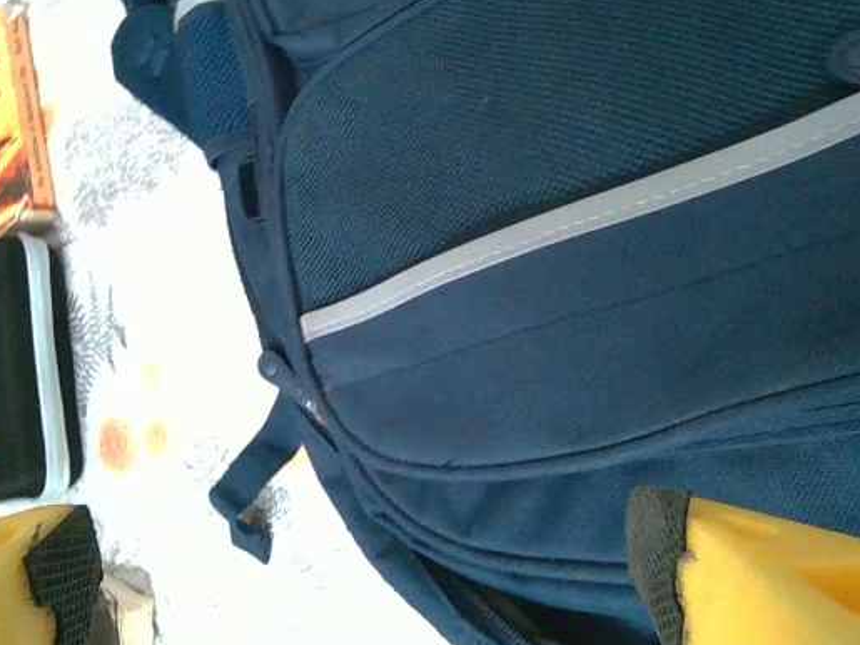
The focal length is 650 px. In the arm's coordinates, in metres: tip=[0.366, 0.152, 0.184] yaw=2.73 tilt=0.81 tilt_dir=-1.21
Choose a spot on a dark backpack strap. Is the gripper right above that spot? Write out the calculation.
Dark backpack strap: at (274, 443)
Spot straight below the gripper: (568, 452)
Offset right in the picture ≈ -0.174 m
Offset up in the picture ≈ -0.018 m
Picture right, in the arm's axes = (cos(yaw), sin(yaw)) = (cos(2.73), sin(2.73)) = (-0.916, 0.400)
Picture up, in the arm's axes = (-sin(yaw), cos(yaw)) = (-0.400, -0.916)
Move = offset right × picture right + offset up × picture up = -0.174 × (-0.916, 0.400) + (-0.018) × (-0.400, -0.916) = (0.167, -0.053) m
Goal = tip + move = (0.366, 0.152) + (0.167, -0.053) = (0.533, 0.099) m
Distance to move = √(0.167² + (-0.053)²) = 0.175 m
Lined up (within 0.02 m)? 0.175 ≥ 0.02, so no
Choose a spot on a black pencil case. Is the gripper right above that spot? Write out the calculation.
Black pencil case: at (25, 446)
Spot straight below the gripper: (568, 452)
Offset right in the picture ≈ -0.346 m
Offset up in the picture ≈ -0.028 m
Picture right, in the arm's axes = (cos(yaw), sin(yaw)) = (cos(2.73), sin(2.73)) = (-0.916, 0.400)
Picture up, in the arm's axes = (-sin(yaw), cos(yaw)) = (-0.400, -0.916)
Move = offset right × picture right + offset up × picture up = -0.346 × (-0.916, 0.400) + (-0.028) × (-0.400, -0.916) = (0.328, -0.113) m
Goal = tip + move = (0.366, 0.152) + (0.328, -0.113) = (0.694, 0.039) m
Distance to move = √(0.328² + (-0.113)²) = 0.347 m
Lined up (within 0.02 m)? 0.347 ≥ 0.02, so no
